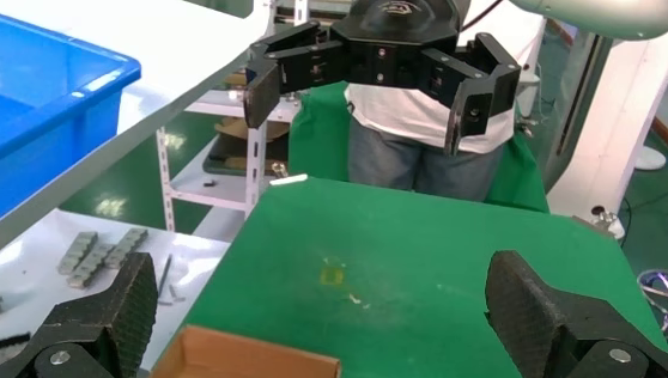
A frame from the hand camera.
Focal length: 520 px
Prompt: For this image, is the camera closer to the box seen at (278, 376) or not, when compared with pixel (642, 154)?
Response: yes

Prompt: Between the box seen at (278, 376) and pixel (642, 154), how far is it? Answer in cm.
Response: That's roughly 349.8 cm.

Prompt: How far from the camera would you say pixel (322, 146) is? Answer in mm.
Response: Around 1483 mm.

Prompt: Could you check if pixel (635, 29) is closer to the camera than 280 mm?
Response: no

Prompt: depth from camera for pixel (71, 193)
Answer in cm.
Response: The depth is 38.7 cm.

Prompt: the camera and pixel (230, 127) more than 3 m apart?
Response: no

